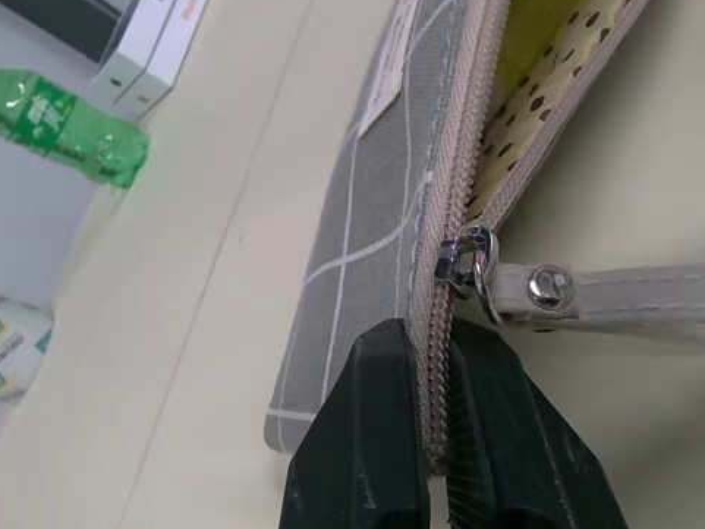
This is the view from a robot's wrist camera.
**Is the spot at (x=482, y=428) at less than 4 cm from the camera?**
Nope.

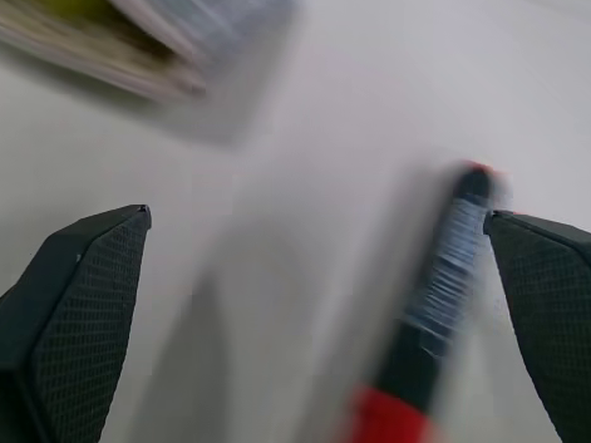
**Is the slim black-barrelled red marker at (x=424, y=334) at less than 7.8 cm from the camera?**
Nope.

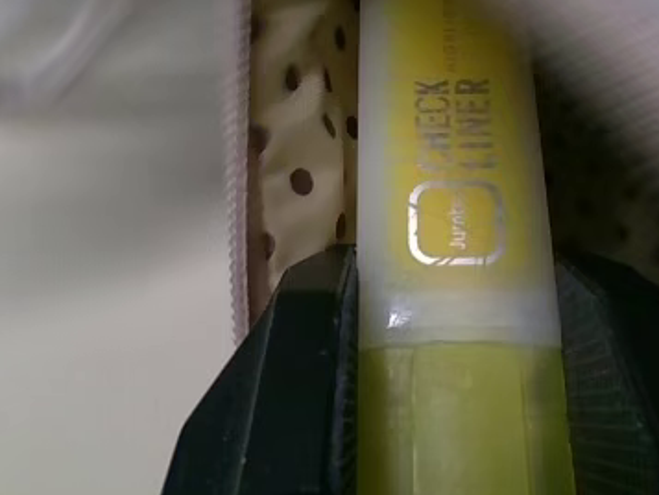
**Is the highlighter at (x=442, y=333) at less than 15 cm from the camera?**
Yep.

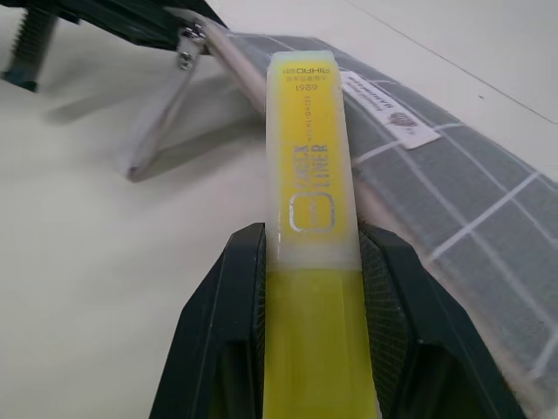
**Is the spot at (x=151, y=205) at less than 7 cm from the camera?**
Nope.

